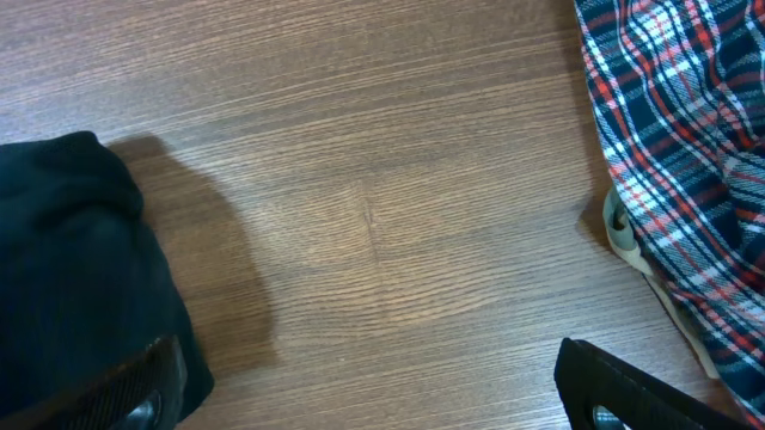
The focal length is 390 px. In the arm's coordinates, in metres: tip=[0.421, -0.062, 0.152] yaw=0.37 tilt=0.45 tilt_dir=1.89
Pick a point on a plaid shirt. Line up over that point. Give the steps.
Plaid shirt: at (673, 53)
Where the gripper would land: (374, 273)
Gap right in the picture: about 0.190 m
Gap up in the picture: about 0.141 m
Picture right, in the arm's axes = (cos(yaw), sin(yaw)) = (cos(0.37), sin(0.37)) = (0.932, 0.362)
Picture up, in the arm's axes = (-sin(yaw), cos(yaw)) = (-0.362, 0.932)
Move = gap right * picture right + gap up * picture up = 0.190 * (0.932, 0.362) + 0.141 * (-0.362, 0.932) = (0.126, 0.200) m
Target = tip + move = (0.421, -0.062) + (0.126, 0.200) = (0.547, 0.138) m
Length of the move = sqrt(0.126^2 + 0.200^2) = 0.236 m
Already lined up (within 0.02 m)? 0.236 >= 0.02, so no
